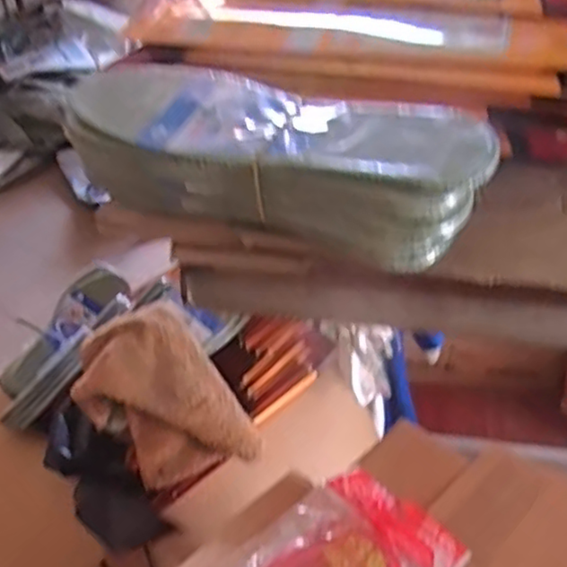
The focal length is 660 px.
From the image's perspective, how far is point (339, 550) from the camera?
44.5cm

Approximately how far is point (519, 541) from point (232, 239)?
32.8 centimetres

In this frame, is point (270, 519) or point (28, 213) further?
point (28, 213)

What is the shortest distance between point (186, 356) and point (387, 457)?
26.2cm

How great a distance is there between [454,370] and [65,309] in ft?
1.979

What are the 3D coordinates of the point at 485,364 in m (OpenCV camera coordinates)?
(0.320, 0.129, 1.044)

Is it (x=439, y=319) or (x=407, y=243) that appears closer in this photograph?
(x=407, y=243)

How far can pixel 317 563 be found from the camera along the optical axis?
0.437 meters

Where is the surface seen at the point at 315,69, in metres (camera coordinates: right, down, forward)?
(0.018, -0.123, 0.385)

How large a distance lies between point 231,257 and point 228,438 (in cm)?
40.5

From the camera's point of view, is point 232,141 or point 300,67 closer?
point 232,141

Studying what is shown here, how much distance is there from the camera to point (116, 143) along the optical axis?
335mm

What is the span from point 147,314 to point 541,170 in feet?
1.570

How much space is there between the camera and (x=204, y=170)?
319mm

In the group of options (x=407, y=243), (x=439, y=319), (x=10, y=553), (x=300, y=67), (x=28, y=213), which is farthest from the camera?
(x=28, y=213)

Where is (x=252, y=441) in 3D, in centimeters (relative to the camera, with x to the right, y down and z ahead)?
(-3.3, 16.9, 70.5)

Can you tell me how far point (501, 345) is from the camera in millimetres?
1021

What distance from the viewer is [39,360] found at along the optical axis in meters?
0.891

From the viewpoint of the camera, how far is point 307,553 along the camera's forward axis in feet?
1.450

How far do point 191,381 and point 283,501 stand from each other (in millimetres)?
233

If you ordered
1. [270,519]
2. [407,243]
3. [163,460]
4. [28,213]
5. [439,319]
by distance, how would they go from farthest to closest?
[28,213], [163,460], [270,519], [439,319], [407,243]

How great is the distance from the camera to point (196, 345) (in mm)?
726

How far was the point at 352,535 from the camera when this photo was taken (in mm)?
453
